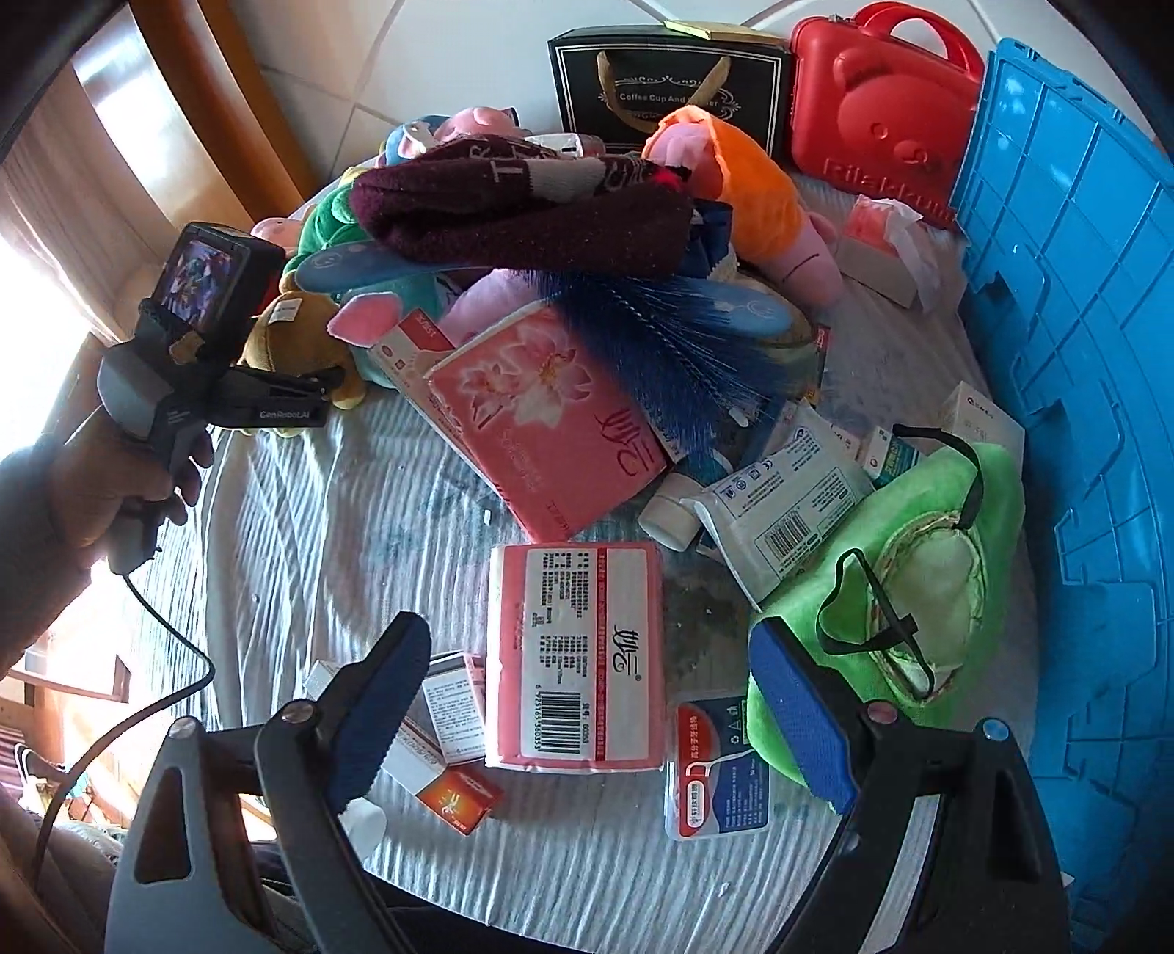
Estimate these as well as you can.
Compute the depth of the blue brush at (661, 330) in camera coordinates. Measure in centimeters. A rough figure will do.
20
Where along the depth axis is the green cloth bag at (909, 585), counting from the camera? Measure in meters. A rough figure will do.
0.18
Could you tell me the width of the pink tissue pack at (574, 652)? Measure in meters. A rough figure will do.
0.08
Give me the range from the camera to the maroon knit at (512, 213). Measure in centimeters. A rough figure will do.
18
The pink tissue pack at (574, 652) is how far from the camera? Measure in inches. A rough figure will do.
8
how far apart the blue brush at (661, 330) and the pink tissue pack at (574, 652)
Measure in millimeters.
155
